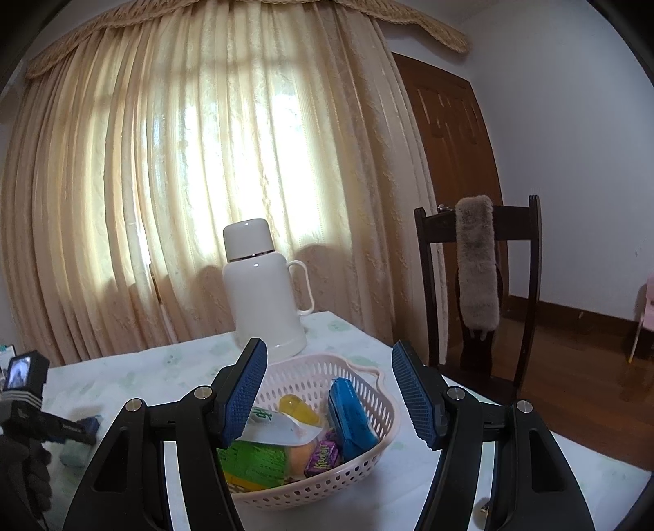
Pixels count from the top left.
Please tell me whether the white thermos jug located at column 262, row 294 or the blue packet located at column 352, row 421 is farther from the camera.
Farther: the white thermos jug
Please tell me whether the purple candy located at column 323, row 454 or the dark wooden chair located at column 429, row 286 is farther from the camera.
Farther: the dark wooden chair
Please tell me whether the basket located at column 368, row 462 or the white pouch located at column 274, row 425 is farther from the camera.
Farther: the white pouch
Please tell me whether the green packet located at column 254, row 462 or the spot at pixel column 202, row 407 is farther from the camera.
Farther: the green packet located at column 254, row 462
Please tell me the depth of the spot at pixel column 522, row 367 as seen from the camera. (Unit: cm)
52.4 centimeters, roughly.
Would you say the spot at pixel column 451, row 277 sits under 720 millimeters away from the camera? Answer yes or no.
No.
